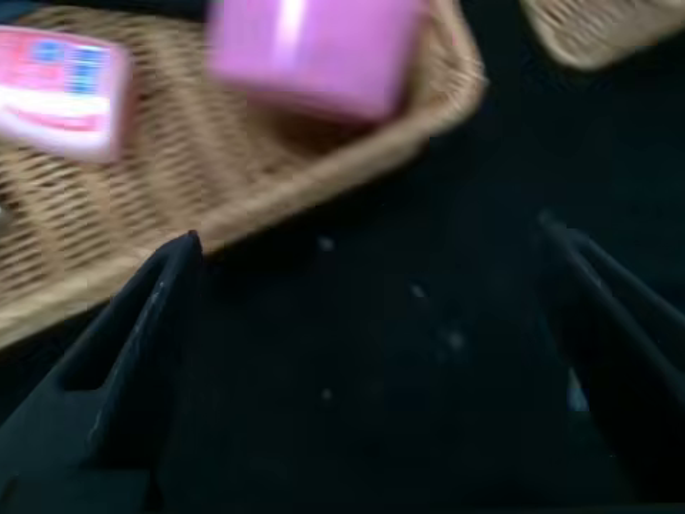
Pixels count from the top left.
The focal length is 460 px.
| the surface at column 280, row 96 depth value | 193 millimeters. |
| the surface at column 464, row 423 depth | 256 millimeters. |
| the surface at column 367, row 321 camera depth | 249 millimeters. |
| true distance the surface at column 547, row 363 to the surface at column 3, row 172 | 303 millimeters. |
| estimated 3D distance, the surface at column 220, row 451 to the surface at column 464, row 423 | 131 millimeters. |
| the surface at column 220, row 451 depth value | 230 millimeters. |
